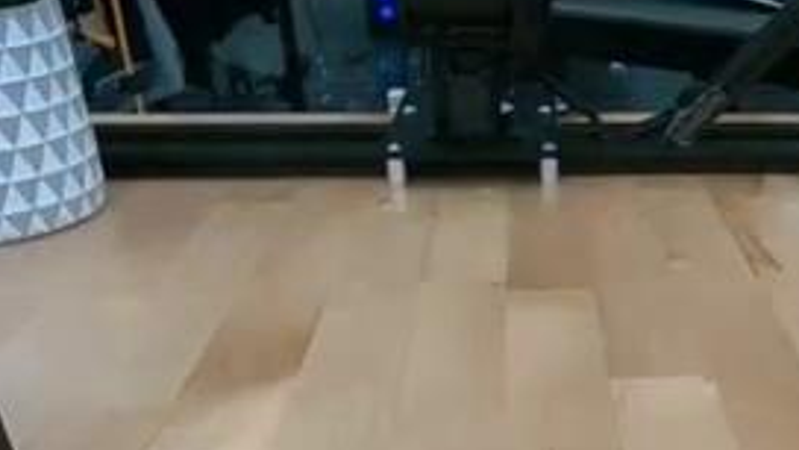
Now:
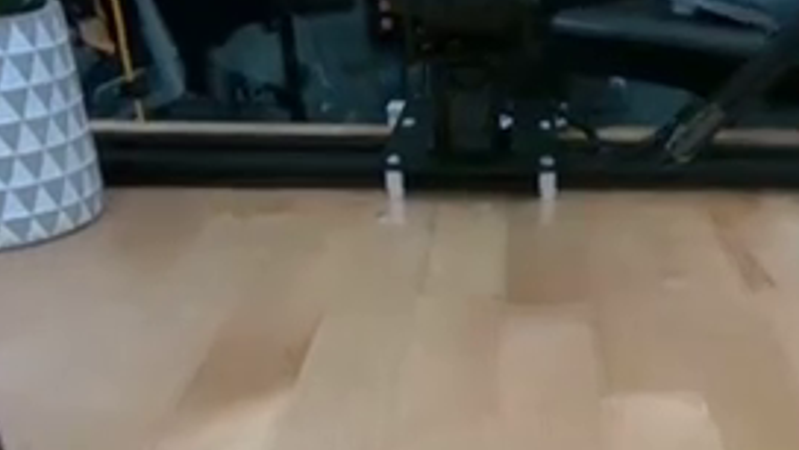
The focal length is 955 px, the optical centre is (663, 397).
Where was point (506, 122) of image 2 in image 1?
[507, 107]
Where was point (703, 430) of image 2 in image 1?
[708, 413]
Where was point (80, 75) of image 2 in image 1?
[79, 68]
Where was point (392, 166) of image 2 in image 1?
[393, 154]
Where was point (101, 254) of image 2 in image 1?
[104, 247]
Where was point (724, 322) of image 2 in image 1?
[728, 304]
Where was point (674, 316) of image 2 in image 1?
[678, 299]
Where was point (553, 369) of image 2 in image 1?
[557, 354]
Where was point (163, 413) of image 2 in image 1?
[168, 404]
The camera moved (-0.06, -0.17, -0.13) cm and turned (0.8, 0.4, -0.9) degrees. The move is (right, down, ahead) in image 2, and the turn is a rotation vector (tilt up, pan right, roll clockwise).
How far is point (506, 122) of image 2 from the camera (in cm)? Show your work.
In image 1: (507, 107)
Lens distortion: small
With the camera's turn undone = (507, 107) rotated by (-0.8, -0.4, 0.9) degrees = (505, 119)
Parallax in y = 119 - 122 = -3 px, too small to triangulate
Depth ≈ 69.9 cm
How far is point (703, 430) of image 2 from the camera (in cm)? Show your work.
In image 1: (708, 413)
Lens distortion: small
With the camera's turn undone = (708, 413) rotated by (-0.8, -0.4, 0.9) degrees = (701, 427)
Parallax in y = 427 - 430 = -3 px, too small to triangulate
Depth ≈ 42.0 cm
